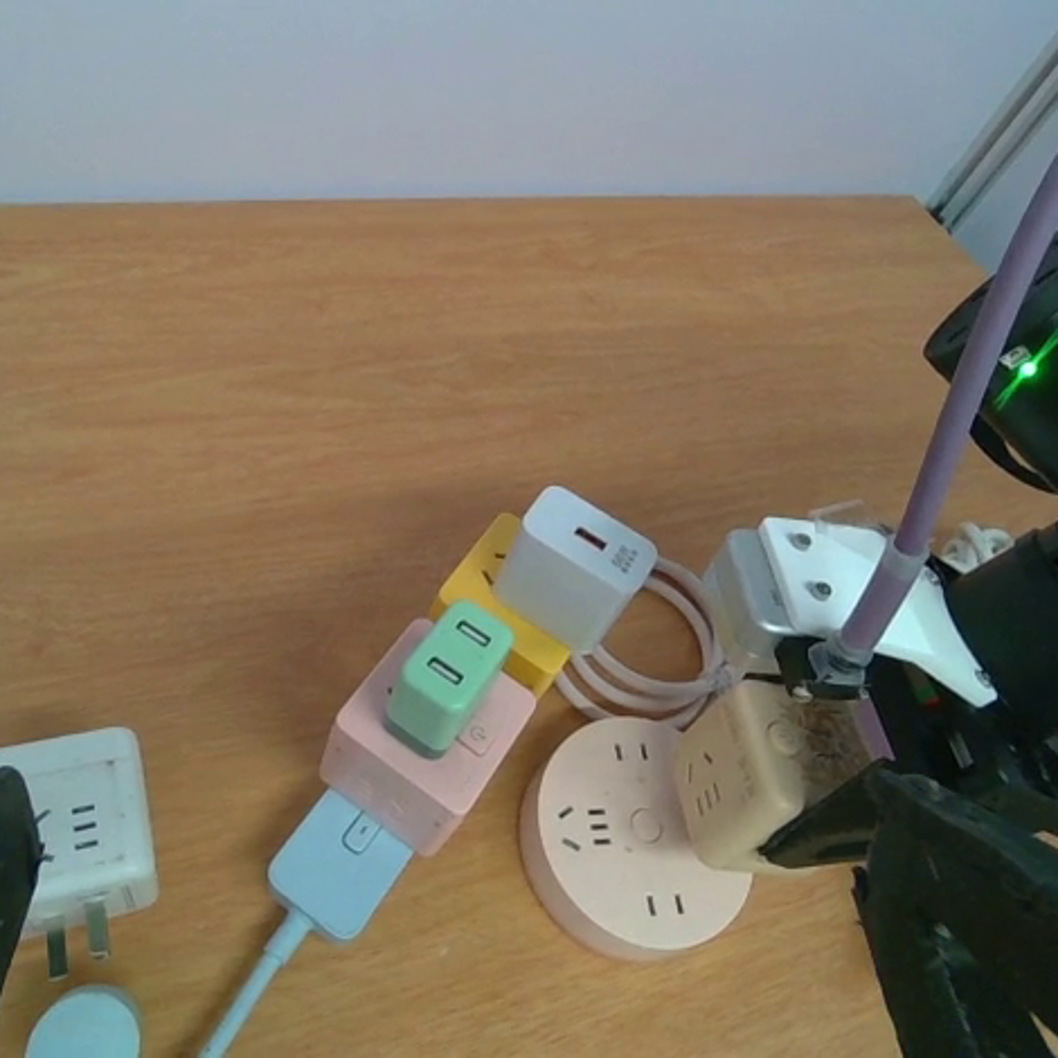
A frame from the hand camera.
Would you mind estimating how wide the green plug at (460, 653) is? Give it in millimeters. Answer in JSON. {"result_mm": 27}
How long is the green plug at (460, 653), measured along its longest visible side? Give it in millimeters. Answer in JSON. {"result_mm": 55}
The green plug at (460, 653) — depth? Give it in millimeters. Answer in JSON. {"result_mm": 297}
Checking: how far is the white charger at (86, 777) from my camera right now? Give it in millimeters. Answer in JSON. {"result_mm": 318}
